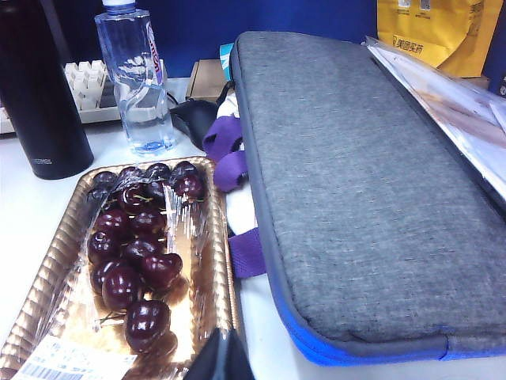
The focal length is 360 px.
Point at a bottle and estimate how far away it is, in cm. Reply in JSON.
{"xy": [125, 32], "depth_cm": 35.8}
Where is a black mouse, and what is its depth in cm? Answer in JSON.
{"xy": [194, 116], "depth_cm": 45.6}
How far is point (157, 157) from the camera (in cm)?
43.8
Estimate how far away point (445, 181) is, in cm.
25.4
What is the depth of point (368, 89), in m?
0.364
